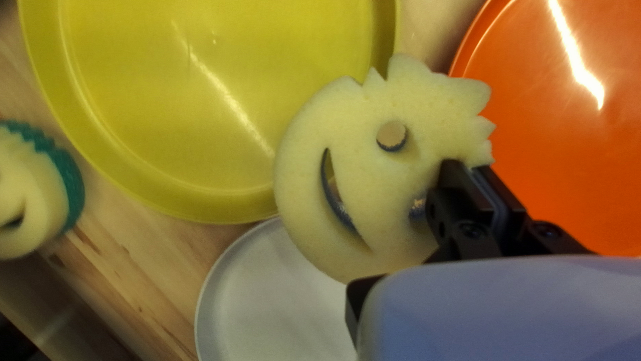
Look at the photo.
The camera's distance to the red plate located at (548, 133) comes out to 0.254 meters.
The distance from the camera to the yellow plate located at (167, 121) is 0.273 meters.
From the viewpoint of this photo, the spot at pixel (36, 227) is 0.270 meters away.
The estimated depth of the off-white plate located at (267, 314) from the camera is 0.318 meters.
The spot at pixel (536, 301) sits 0.069 meters from the camera.
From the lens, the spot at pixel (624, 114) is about 0.246 meters away.
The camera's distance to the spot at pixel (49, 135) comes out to 0.288 meters.
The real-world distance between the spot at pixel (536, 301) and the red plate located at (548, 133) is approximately 0.228 meters.
